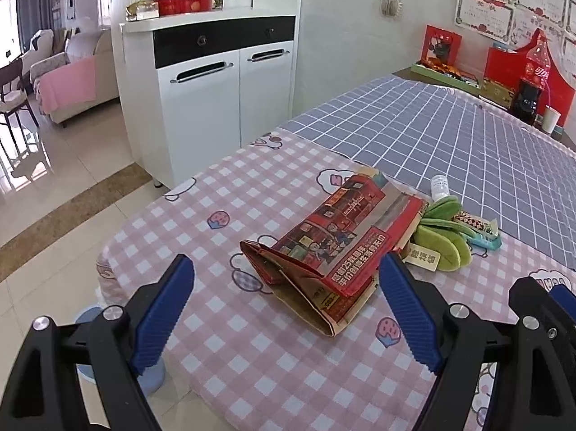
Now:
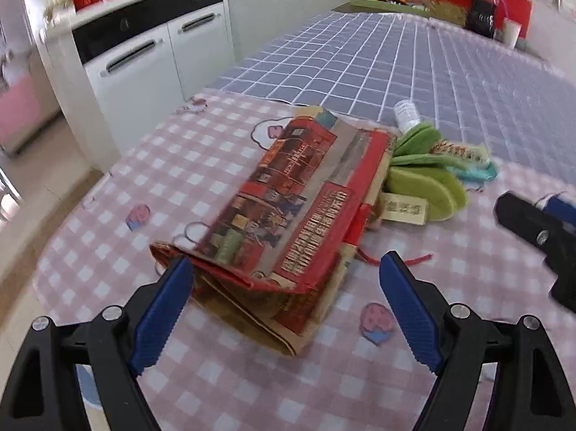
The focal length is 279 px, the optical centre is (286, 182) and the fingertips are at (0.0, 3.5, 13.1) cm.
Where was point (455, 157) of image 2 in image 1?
[470, 227]
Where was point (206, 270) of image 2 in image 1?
[286, 265]
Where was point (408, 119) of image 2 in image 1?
[440, 191]
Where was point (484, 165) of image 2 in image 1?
[492, 237]
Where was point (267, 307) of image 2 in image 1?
[319, 300]
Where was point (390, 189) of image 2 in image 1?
[416, 241]
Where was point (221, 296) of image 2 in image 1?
[290, 285]
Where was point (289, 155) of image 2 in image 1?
[349, 201]
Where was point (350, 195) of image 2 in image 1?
[387, 238]
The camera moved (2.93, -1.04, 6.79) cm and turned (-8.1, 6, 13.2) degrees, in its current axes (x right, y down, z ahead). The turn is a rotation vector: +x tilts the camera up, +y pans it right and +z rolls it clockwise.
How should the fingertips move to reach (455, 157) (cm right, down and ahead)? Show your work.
Match in image 1: (470, 227)
Lens distortion: too large to triangulate
Depth ≈ 22.6 cm
Right of the camera ≈ 15.8 cm
Down from the camera ≈ -2.4 cm
From the fingertips = (right, down, depth) - fingertips = (15.8, -2.4, 22.6) - (0.0, 3.5, 13.1) = (15.8, -5.9, 9.5) cm
If I closed now, would that point be between the fingertips? no
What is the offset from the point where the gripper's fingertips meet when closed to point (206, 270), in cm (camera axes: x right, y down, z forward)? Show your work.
Match in image 1: (286, 265)
Lens distortion: too large to triangulate
Depth ≈ 11.9 cm
Right of the camera ≈ -3.6 cm
Down from the camera ≈ 4.0 cm
From the fingertips = (right, down, depth) - fingertips = (-3.6, 4.0, 11.9) - (0.0, 3.5, 13.1) = (-3.6, 0.5, -1.2) cm
If I closed now, would that point be between the fingertips? maybe
